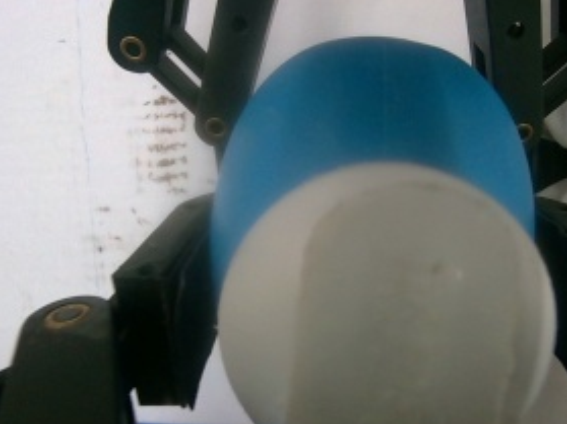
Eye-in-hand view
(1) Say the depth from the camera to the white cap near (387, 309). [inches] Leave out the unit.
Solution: 2
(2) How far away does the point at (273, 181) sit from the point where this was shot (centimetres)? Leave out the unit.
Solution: 7
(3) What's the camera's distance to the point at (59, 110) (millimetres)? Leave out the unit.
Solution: 344
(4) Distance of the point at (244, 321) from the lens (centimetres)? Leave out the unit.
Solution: 6
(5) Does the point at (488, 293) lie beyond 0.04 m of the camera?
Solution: Yep
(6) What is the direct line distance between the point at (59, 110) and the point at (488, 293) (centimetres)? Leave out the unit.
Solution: 36
